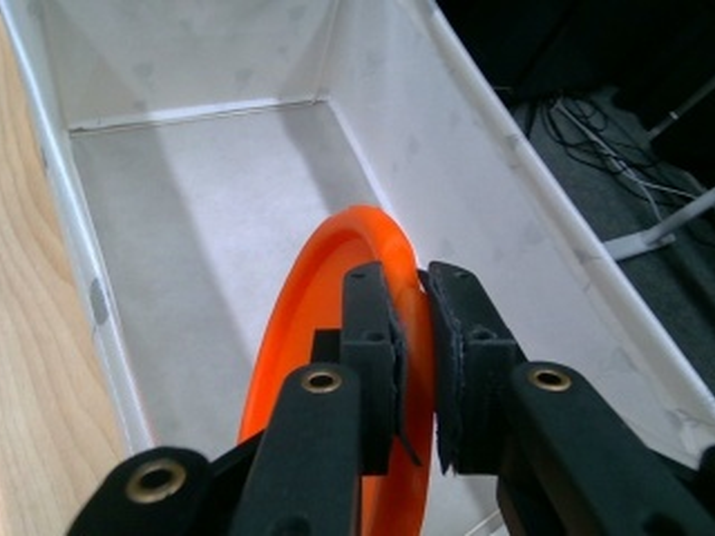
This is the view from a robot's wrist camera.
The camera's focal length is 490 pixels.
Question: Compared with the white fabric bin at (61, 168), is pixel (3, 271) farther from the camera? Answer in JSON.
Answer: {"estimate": true}

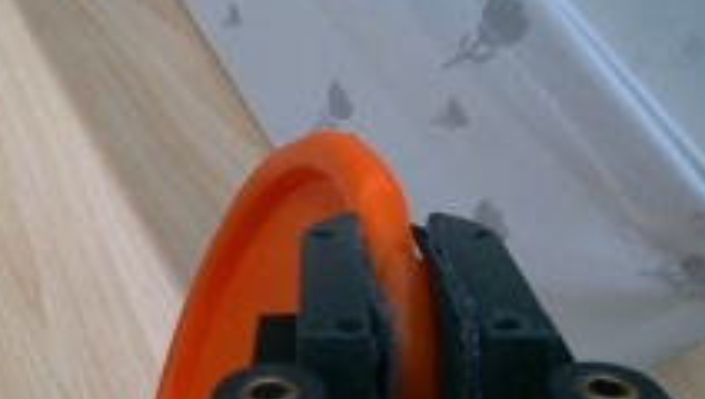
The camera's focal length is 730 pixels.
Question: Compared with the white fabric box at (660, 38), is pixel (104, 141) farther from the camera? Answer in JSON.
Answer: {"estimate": false}

